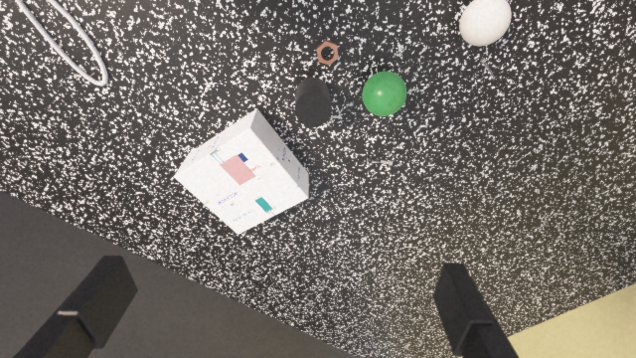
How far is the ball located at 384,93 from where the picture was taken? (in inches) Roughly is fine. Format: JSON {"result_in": 11}
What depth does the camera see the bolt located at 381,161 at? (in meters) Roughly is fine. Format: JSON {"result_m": 0.36}
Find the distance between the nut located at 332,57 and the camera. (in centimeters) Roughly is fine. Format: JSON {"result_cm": 29}
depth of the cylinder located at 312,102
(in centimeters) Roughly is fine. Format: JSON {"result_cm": 28}
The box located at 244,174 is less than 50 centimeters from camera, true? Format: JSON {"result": true}
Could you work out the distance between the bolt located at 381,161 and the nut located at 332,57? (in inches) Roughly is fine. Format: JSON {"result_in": 5}
